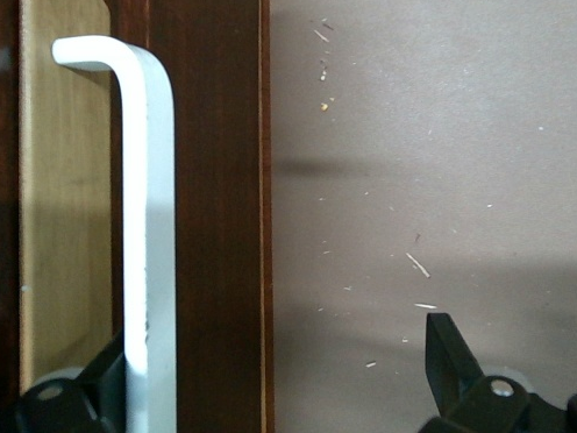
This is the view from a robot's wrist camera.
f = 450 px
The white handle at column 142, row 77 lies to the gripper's left.
